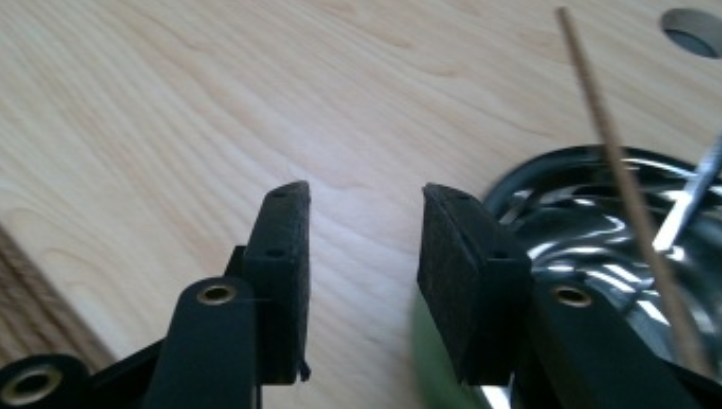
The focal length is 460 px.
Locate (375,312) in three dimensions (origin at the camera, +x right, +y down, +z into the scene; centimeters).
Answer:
(0.6, 4.6, 19.7)

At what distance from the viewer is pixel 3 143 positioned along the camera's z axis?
222 millimetres

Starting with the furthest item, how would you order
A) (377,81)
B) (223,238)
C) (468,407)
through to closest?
(377,81), (223,238), (468,407)

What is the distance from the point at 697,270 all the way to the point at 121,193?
0.253 m

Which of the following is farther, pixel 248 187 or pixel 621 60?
pixel 621 60

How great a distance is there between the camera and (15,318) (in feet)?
0.574

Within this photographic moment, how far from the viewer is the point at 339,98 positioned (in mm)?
259

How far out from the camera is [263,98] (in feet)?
0.830

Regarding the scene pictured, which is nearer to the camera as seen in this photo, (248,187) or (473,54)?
(248,187)

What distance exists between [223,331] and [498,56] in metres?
0.272

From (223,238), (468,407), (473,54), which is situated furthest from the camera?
(473,54)

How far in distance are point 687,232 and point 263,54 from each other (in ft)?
0.747

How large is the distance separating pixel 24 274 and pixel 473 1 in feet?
0.998

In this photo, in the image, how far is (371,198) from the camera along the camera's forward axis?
8.91 inches

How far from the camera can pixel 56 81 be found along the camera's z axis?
0.245 meters

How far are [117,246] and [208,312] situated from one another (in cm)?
16.1

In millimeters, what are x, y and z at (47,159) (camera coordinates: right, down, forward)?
(-157, -22, 219)

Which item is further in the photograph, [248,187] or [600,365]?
[248,187]

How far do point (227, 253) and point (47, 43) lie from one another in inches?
7.13

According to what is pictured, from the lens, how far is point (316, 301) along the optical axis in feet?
0.644

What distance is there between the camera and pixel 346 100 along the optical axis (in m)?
0.258

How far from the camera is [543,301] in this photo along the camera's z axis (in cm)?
7.2

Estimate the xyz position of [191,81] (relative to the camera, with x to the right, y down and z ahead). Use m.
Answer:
(-0.096, -0.070, 0.255)
